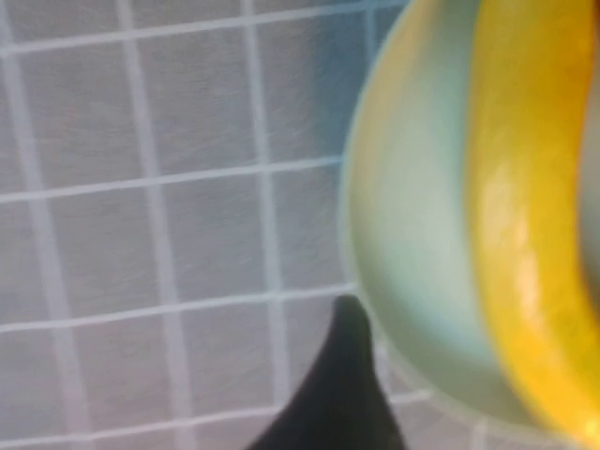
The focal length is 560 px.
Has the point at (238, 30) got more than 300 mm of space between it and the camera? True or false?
False
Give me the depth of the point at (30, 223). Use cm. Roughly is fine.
It's roughly 18 cm from the lens.
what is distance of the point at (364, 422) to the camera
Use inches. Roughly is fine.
It's 3 in away.
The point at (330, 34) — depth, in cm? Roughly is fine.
About 18 cm.
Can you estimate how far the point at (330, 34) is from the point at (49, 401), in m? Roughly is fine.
0.16 m or so.
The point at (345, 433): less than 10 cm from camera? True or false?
True
